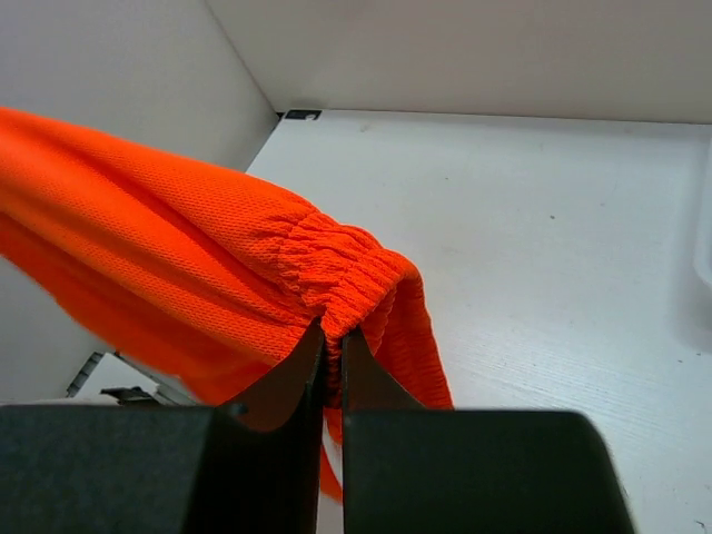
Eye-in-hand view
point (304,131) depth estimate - 104.1 centimeters
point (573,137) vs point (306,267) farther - point (573,137)
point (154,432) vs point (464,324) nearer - point (154,432)
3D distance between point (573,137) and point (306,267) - 74.5 centimeters
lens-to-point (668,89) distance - 64.5 centimeters
